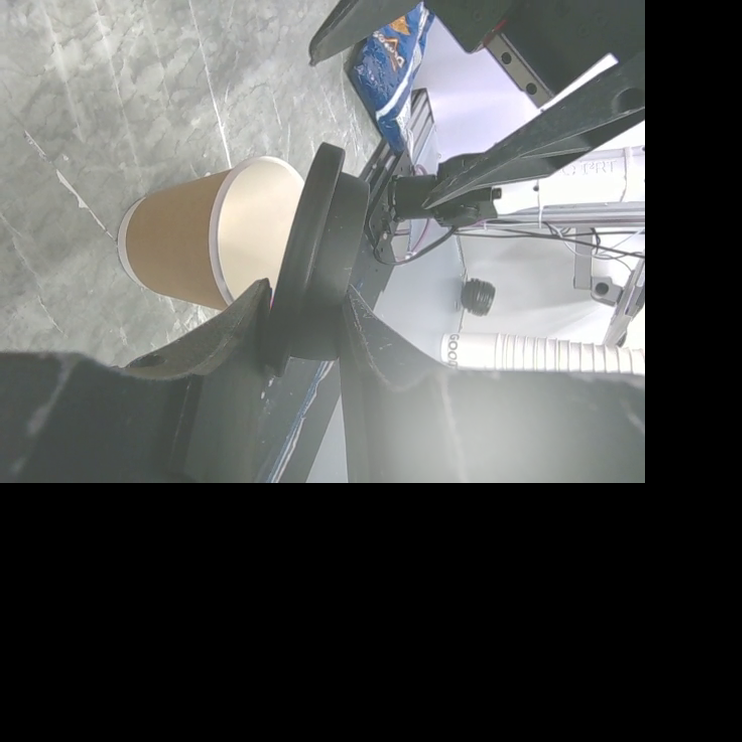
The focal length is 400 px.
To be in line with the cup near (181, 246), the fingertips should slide 61 millimeters left.
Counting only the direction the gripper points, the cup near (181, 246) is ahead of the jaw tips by 36 millimeters.
